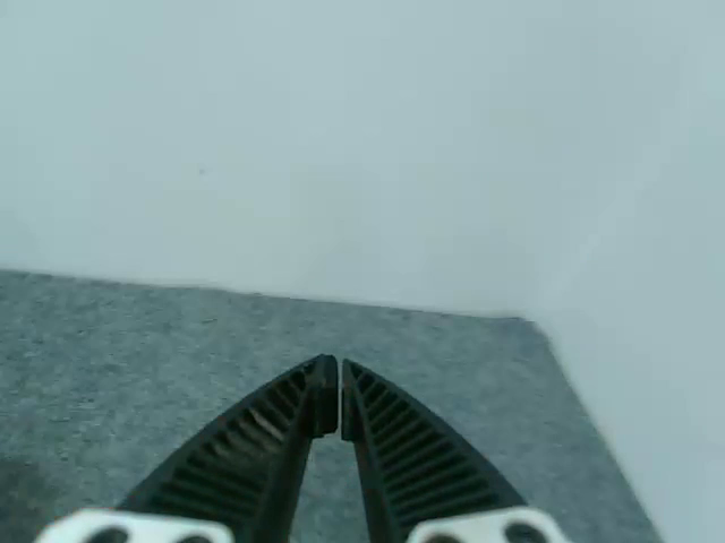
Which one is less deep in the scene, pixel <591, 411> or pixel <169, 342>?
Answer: pixel <169, 342>
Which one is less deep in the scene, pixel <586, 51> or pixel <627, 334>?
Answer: pixel <586, 51>
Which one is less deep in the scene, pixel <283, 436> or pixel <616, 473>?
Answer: pixel <283, 436>
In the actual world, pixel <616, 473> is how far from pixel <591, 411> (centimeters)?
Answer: 6.7
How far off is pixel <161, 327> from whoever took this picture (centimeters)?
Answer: 43.8
